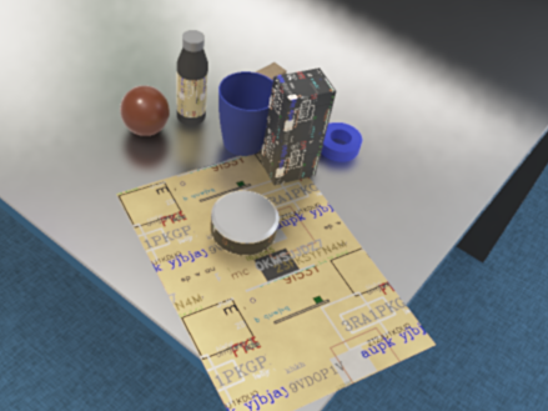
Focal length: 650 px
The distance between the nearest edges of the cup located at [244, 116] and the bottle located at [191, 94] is 3cm.
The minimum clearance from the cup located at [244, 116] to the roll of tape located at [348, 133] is 8cm.
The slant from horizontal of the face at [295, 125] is 90°.
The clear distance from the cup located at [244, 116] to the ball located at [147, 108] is 7cm.
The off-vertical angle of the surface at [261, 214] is 90°.
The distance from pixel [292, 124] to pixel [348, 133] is 16cm.
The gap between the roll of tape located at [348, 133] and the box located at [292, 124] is 3cm.
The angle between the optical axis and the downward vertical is 42°.
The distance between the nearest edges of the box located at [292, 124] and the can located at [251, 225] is 5cm.
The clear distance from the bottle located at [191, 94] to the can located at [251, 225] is 16cm.
